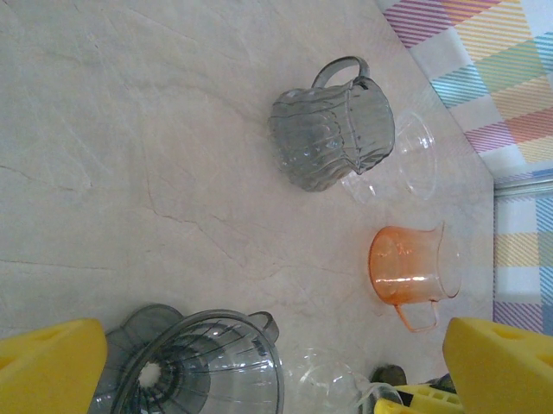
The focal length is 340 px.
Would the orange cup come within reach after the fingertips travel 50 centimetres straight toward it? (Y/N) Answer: Y.
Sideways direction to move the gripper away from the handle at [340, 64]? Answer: Left.
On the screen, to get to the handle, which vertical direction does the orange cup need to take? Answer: Up.
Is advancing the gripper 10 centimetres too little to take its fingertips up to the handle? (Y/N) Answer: Y.
